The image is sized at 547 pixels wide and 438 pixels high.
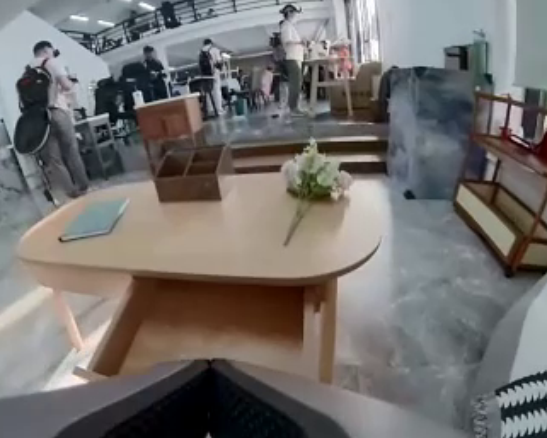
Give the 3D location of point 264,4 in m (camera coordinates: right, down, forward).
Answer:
(0.041, -4.617, 4.724)

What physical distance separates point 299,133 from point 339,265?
242.4cm

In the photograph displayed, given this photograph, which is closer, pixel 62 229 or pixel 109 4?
pixel 62 229

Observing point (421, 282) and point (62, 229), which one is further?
point (421, 282)

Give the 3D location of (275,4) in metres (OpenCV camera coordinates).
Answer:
(0.258, -4.597, 4.730)

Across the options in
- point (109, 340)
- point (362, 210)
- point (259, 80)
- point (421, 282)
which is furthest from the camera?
point (259, 80)

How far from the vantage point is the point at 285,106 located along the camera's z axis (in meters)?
3.836

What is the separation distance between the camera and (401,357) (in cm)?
70.7

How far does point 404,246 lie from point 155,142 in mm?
2479

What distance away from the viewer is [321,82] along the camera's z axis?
354.4 centimetres

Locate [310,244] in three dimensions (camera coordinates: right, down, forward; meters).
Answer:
(0.066, 0.044, 0.459)

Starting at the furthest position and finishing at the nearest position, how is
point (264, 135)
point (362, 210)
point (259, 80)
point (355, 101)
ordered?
point (259, 80), point (355, 101), point (264, 135), point (362, 210)

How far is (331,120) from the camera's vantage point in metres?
3.018

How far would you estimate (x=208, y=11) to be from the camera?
4.719 meters

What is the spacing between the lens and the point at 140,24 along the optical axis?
4.474m

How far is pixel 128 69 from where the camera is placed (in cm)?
308.1

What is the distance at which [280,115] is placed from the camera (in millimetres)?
3807

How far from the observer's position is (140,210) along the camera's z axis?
0.638m

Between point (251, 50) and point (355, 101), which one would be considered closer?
point (355, 101)

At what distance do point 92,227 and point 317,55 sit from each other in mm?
4016

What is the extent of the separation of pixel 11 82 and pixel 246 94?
4.226 meters

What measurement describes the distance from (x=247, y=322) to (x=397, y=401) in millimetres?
506

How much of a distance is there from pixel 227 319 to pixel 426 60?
2719 millimetres
